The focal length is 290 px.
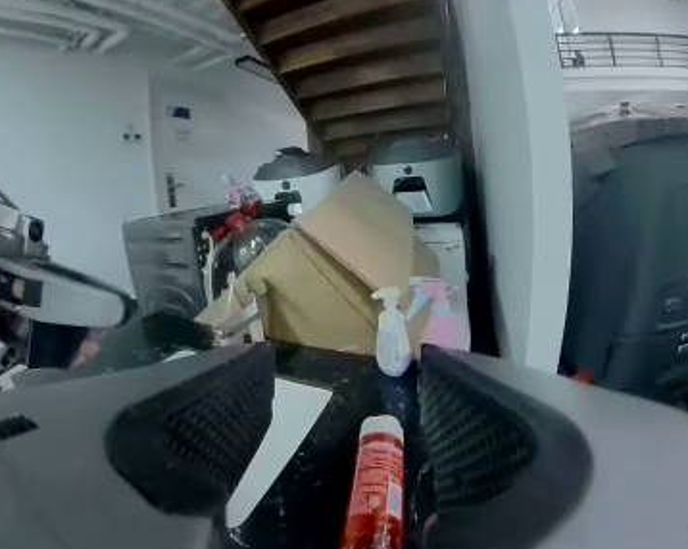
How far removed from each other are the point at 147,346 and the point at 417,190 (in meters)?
1.293

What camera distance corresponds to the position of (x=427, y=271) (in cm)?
82.4

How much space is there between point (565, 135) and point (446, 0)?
1.487 meters

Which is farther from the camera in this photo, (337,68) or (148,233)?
(337,68)

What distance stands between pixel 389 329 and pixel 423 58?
6.405 feet

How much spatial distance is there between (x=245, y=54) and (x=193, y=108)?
2.548 feet

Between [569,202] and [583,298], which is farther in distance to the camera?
[583,298]

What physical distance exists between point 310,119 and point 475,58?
4.962ft

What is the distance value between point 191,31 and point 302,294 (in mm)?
2592

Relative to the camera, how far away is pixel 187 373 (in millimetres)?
73

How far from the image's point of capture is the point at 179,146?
240.4cm

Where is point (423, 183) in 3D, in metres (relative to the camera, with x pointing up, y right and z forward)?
(0.449, 0.406, 1.372)

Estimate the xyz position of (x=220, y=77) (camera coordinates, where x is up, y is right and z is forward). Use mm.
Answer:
(2135, -1444, 2599)

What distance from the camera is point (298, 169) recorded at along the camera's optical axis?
4.992 feet

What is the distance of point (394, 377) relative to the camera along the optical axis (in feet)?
1.846

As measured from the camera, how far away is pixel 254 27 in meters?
1.415

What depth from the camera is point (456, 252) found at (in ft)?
3.556

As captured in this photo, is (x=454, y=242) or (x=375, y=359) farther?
(x=454, y=242)

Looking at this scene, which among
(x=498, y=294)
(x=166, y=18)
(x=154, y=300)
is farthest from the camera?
(x=166, y=18)

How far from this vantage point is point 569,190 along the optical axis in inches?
21.36

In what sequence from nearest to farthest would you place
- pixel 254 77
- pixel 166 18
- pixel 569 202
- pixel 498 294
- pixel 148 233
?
pixel 569 202 < pixel 148 233 < pixel 498 294 < pixel 166 18 < pixel 254 77

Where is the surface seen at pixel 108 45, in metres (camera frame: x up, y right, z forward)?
(1.591, -1.839, 1.372)

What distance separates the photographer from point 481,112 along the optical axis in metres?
1.341
